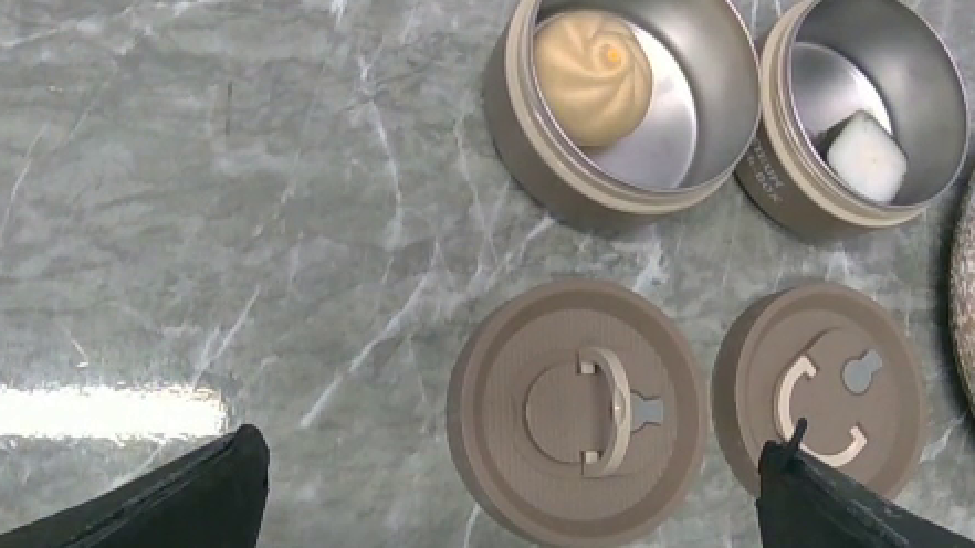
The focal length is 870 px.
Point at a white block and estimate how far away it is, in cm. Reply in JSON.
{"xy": [867, 157], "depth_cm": 42.2}
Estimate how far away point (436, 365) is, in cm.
36.4
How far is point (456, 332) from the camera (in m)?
0.370
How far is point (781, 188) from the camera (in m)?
0.404
